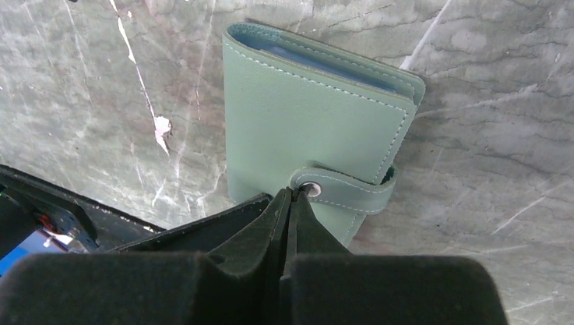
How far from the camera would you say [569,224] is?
0.428 feet

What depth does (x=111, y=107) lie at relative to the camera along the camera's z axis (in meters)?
0.215

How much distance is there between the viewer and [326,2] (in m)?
0.115

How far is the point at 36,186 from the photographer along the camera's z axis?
0.373 metres

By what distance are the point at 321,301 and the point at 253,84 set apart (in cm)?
10.6

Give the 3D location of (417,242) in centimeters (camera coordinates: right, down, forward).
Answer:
(6.9, 4.3, 17.7)

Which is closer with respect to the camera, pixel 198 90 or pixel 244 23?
pixel 244 23

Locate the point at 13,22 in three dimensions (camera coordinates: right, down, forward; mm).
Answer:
(-158, -81, 200)

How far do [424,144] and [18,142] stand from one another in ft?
1.158

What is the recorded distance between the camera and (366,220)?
7.21 inches

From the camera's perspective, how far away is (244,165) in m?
0.163

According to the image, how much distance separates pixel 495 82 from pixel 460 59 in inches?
0.55

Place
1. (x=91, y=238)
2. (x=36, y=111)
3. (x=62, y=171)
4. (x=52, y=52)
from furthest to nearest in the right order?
1. (x=91, y=238)
2. (x=62, y=171)
3. (x=36, y=111)
4. (x=52, y=52)

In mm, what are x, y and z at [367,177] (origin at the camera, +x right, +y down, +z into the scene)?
(32, 6, 131)

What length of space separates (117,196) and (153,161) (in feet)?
0.304

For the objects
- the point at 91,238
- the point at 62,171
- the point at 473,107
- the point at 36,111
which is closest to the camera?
the point at 473,107

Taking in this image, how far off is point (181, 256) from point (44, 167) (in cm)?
37.2

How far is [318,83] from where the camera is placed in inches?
4.49

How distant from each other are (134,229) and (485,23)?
0.334 meters

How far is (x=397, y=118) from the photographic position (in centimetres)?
11.0

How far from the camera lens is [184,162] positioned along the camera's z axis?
0.728 feet

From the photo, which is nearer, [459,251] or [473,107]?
[473,107]
